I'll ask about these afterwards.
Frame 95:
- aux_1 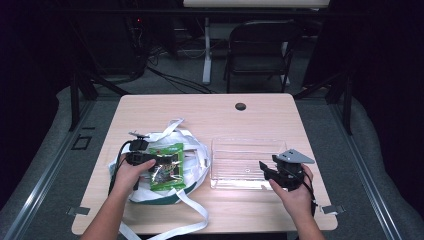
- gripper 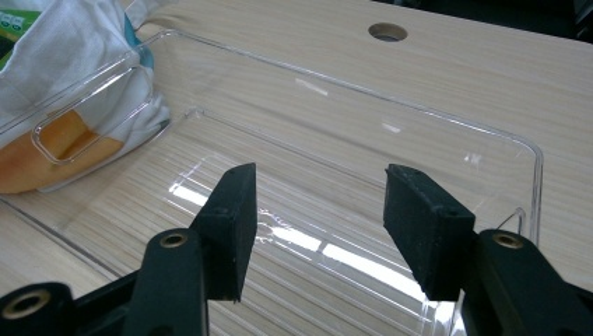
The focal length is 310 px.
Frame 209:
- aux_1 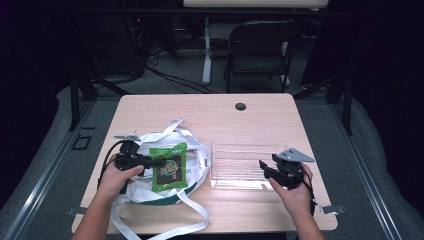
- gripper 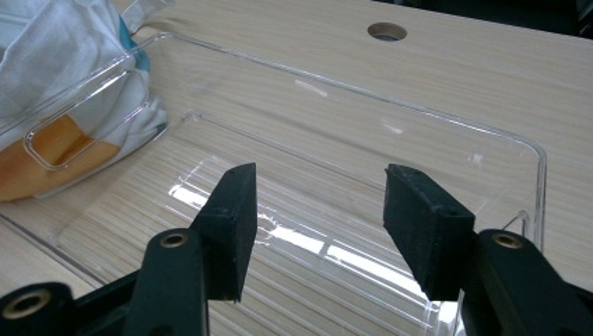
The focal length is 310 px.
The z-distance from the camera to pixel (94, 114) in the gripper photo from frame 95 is 8.7 inches.
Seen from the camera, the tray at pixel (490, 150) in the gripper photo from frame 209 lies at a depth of 10.0 inches.
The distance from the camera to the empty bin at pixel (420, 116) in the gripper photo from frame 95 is 11.2 inches.
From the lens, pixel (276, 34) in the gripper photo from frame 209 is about 15.0 inches away.
